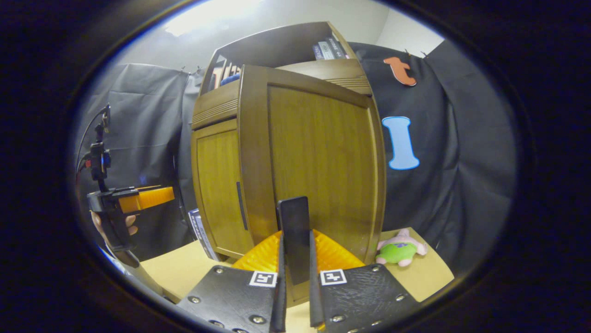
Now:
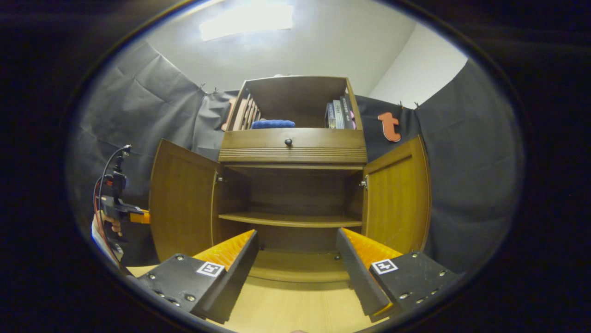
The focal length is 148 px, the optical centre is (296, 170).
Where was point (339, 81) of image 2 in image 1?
[320, 25]
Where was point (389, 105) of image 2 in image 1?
[394, 51]
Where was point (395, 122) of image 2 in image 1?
[405, 66]
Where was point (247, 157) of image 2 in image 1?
[215, 116]
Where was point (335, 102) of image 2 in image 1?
[321, 43]
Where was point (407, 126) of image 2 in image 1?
[421, 72]
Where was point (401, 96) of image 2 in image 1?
[406, 45]
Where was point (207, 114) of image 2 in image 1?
[193, 91]
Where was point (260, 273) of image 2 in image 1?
hidden
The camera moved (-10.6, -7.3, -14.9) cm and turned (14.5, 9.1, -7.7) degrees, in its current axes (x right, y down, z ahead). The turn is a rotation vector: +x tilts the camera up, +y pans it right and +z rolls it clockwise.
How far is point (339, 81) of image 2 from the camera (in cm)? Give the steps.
In image 1: (320, 25)
Lens distortion: too large to triangulate
Estimated depth ~ 68.5 cm
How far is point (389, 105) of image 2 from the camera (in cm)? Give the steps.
In image 1: (394, 51)
Lens distortion: too large to triangulate
Estimated depth ~ 103.5 cm
